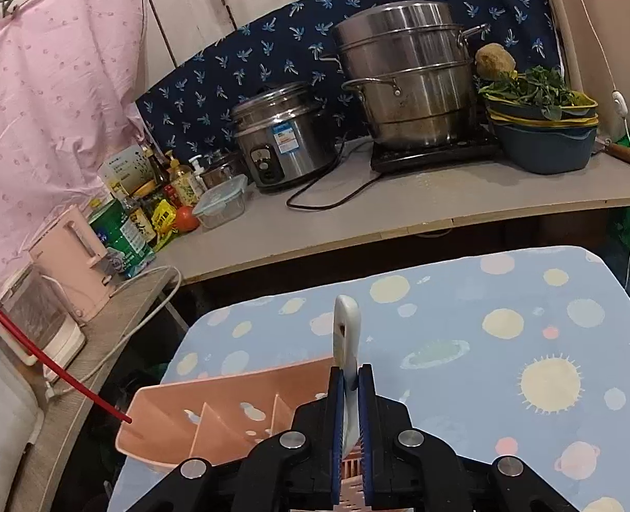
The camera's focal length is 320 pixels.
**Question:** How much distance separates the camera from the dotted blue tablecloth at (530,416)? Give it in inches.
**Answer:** 8.0 in

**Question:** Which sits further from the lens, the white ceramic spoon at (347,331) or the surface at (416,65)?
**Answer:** The surface at (416,65)

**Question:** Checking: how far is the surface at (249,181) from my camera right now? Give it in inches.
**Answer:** 35.9 in

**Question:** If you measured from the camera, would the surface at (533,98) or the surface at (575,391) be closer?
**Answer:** The surface at (575,391)

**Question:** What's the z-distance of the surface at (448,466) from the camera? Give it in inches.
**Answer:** 2.2 in

